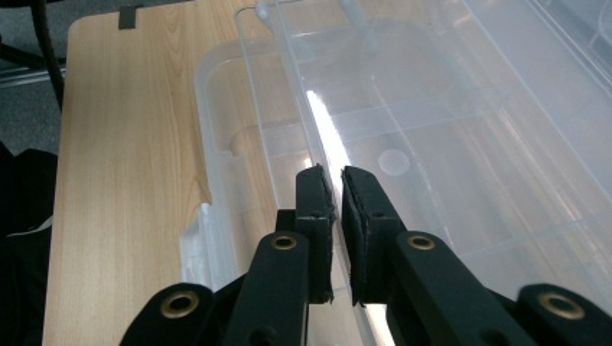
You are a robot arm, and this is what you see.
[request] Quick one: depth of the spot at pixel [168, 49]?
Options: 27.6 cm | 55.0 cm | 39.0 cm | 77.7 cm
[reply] 39.0 cm
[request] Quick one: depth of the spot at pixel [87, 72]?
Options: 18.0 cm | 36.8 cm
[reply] 36.8 cm
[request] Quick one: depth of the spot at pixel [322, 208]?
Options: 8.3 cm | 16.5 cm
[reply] 8.3 cm
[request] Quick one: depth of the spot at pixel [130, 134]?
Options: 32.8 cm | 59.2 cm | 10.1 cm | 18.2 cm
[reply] 32.8 cm
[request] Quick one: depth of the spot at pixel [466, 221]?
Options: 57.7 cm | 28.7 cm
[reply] 28.7 cm
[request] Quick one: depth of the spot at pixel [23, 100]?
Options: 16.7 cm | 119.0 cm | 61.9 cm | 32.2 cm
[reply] 119.0 cm
